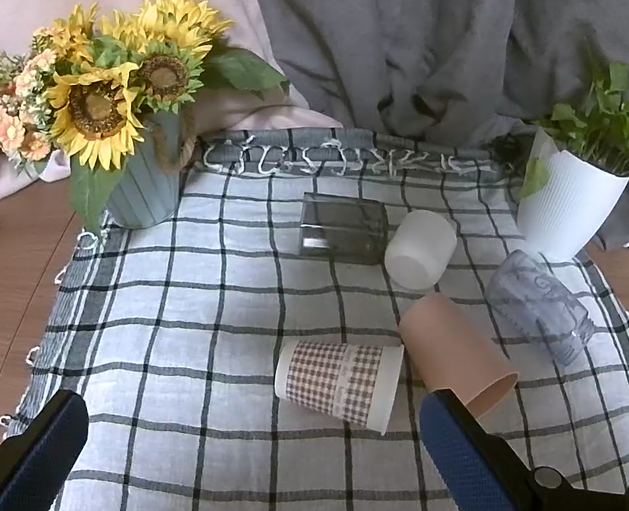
Q1. Given 0.9 meters, is the white cup at (x=419, y=249) nearer the camera than that? Answer in JSON.
A1. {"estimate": true}

Q2. Camera distance of point (x=496, y=330) (metres)? Answer in JSON.
A2. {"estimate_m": 0.400}

Q3. I'm wondering how far the sunflower vase at (x=139, y=180) is from the white plant pot at (x=568, y=203). Answer in metres. Answer in JSON.
A3. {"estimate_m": 0.506}

Q4. If you stretched a string from the checked cloth at (x=232, y=489) straight to the pink cup at (x=459, y=352), how long would it be (metres)? Answer in JSON.
A4. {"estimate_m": 0.209}

Q5. Any idea how far the checked paper cup at (x=337, y=378) is from the white cup at (x=419, y=249) (metres)? Answer in JSON.
A5. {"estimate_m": 0.169}

Q6. How far away does the white plant pot at (x=568, y=203) sit from the point where this was shot (metres)? Answer in JSON.
A6. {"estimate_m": 0.424}

Q7. Guess how far point (x=196, y=16) is from the lens. Answer in metres. Answer in JSON.
A7. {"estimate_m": 0.356}

